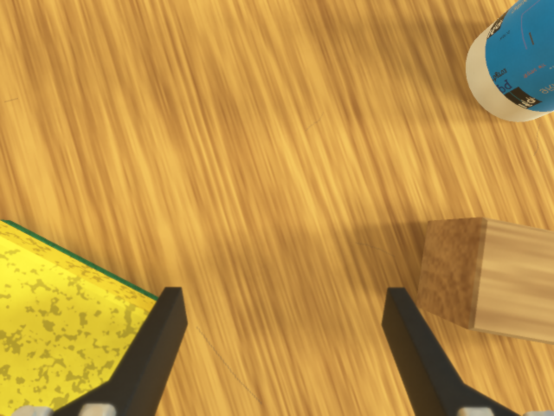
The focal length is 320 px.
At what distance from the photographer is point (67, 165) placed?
0.156 meters

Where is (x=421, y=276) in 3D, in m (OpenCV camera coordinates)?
(0.074, 0.035, 0.162)

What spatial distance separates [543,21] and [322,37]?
0.095 metres

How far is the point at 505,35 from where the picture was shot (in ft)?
0.484

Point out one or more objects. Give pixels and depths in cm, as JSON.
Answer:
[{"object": "sponge", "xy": [60, 321], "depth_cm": 12.5}, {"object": "block", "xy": [490, 277], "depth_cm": 12.3}]

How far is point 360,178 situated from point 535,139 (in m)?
0.102

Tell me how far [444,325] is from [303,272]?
7.8 centimetres

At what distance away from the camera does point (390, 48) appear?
173 mm

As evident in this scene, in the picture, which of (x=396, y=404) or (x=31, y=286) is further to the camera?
(x=396, y=404)

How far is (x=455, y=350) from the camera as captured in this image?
16.3 cm

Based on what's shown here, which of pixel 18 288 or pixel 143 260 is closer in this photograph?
pixel 18 288

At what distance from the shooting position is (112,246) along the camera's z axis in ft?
0.507

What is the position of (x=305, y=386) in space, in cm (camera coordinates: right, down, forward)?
(1.4, 8.7, 15.6)

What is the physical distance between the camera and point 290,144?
0.542ft

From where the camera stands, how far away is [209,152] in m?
0.162

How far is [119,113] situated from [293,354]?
149 mm

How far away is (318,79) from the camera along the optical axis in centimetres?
16.9
